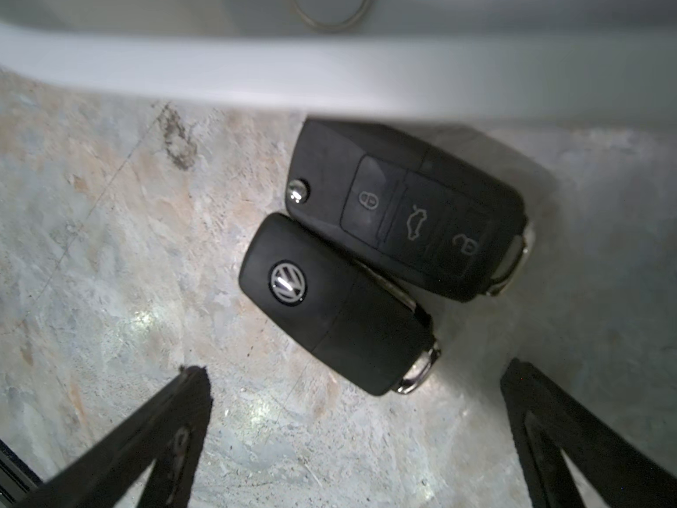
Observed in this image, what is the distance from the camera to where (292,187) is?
0.287 feet

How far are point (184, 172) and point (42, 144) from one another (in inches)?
3.24

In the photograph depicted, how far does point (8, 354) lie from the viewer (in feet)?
0.576

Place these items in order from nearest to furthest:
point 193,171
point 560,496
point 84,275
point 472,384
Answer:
point 560,496
point 472,384
point 193,171
point 84,275

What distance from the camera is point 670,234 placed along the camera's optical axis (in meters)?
0.076

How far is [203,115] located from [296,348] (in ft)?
0.298

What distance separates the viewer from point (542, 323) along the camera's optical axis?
0.291 feet

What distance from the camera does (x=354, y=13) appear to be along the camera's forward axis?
8.7cm

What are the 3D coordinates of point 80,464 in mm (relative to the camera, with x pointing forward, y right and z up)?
(54, -46, -35)

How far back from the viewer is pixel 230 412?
13.2 cm

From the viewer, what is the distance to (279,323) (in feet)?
0.316

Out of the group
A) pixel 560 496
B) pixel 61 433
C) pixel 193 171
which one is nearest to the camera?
pixel 560 496

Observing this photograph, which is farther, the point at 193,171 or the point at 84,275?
the point at 84,275

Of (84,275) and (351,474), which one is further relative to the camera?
(84,275)

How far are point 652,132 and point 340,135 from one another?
8.1 cm

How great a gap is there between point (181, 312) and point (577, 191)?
0.495ft

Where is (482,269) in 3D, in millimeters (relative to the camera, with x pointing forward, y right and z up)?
(76, 38, -4)

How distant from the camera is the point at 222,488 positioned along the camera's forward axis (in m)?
0.140

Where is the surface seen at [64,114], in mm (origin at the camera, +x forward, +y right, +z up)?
(137, -123, 58)

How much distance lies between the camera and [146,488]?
6.6 centimetres

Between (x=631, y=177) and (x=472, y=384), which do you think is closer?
(x=631, y=177)

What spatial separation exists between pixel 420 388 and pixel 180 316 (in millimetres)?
105
